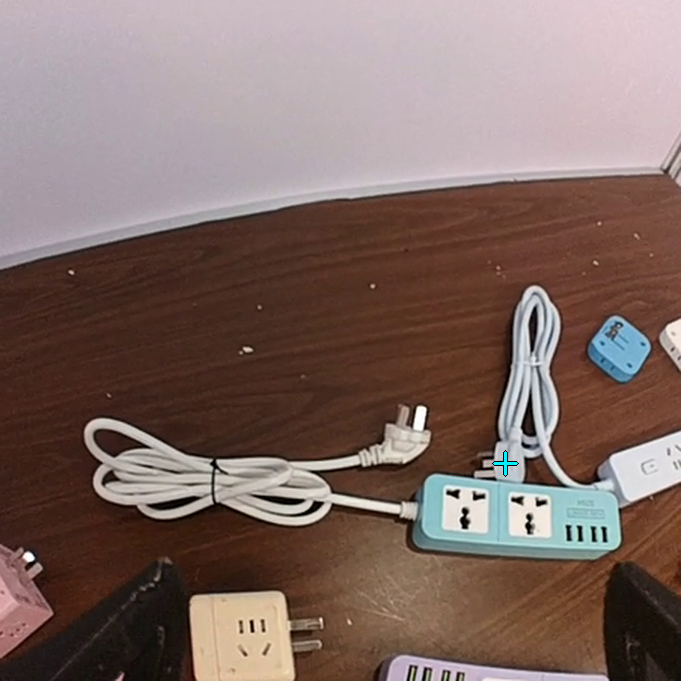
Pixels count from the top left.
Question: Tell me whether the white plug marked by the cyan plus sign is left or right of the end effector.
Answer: right

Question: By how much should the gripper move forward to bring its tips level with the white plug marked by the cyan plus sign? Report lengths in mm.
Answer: 228

